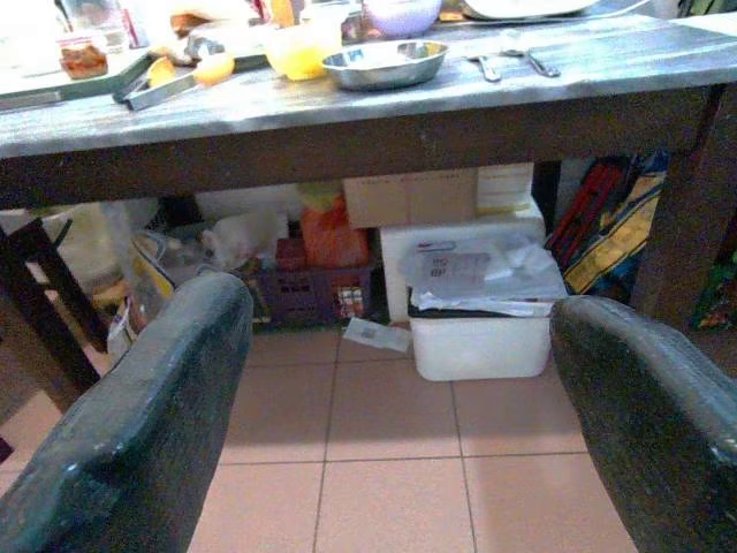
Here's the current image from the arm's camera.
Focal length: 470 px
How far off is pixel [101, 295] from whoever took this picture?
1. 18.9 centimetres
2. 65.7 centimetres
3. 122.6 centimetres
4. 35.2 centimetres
3
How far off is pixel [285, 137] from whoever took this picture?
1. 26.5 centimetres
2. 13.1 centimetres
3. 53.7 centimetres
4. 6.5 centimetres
3
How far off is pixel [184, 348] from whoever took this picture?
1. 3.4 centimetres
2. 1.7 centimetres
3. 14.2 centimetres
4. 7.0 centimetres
4
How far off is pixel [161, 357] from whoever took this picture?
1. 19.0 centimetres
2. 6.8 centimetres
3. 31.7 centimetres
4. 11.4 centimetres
2
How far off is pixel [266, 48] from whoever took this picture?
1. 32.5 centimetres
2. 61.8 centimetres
2
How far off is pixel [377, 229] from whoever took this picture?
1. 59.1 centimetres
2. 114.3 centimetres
2
